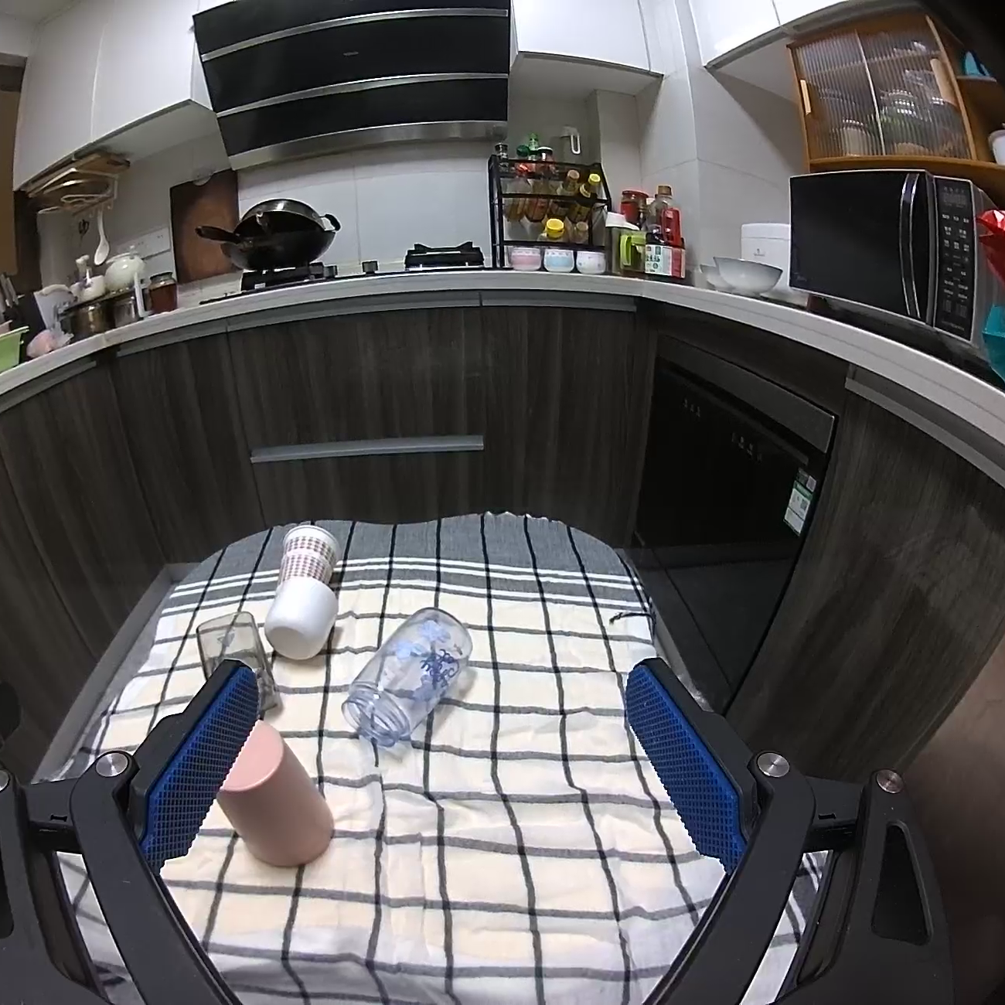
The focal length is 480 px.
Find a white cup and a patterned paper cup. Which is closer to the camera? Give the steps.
White cup: at (302, 618), depth ~ 43.7 cm
Patterned paper cup: at (304, 558), depth ~ 51.9 cm
Compare the depths: 43.7 < 51.9
Closer to the camera: white cup
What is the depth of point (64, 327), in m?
1.172
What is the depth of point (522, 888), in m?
0.256
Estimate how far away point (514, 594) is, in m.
0.541
